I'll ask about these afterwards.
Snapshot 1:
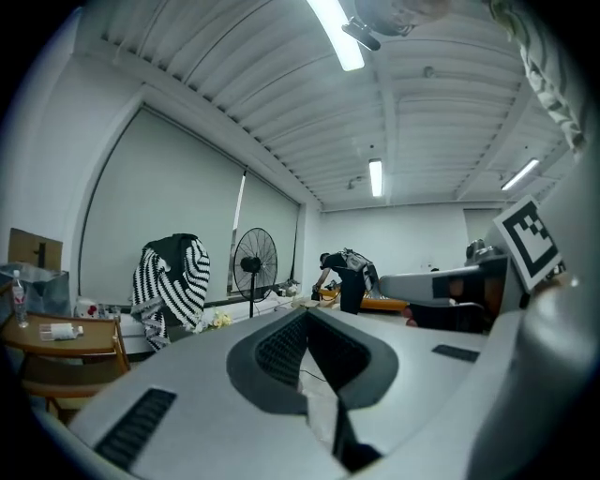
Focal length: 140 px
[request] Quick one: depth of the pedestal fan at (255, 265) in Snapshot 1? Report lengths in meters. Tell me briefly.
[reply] 1.45m from the camera.
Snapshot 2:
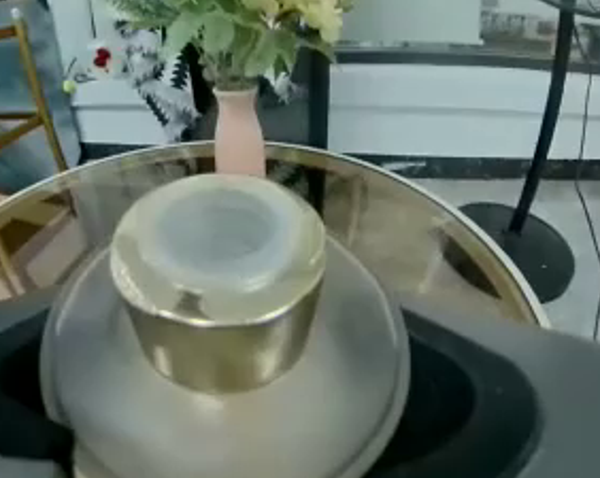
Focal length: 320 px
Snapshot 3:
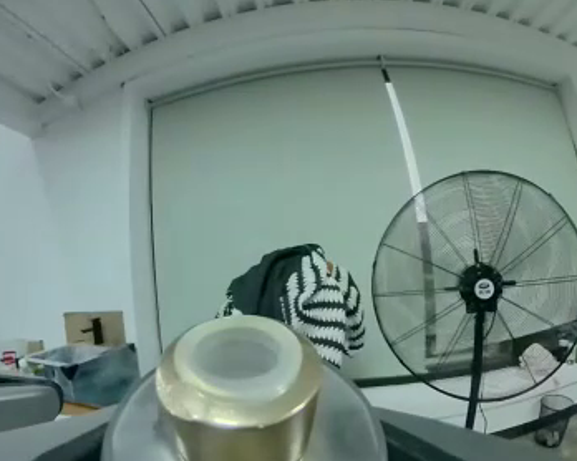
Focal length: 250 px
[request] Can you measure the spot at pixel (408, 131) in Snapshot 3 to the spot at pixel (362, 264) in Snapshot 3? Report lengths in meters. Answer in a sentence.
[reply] I'd say 0.91m.
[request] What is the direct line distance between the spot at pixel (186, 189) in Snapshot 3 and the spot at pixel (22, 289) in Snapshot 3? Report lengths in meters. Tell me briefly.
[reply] About 1.68m apart.
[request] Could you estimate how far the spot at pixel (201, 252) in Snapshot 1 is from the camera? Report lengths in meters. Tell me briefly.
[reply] Approximately 0.99m.
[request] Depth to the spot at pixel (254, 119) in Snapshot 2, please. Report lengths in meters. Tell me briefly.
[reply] Close to 0.31m.
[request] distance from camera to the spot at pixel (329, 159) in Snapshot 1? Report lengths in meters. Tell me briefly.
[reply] 2.30m from the camera.
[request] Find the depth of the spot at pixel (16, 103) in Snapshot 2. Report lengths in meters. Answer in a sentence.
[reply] That's 0.82m.
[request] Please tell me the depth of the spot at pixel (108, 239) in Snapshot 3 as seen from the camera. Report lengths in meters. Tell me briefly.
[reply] 1.37m or so.
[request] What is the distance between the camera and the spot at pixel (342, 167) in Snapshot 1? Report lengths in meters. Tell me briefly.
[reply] 2.46m or so.
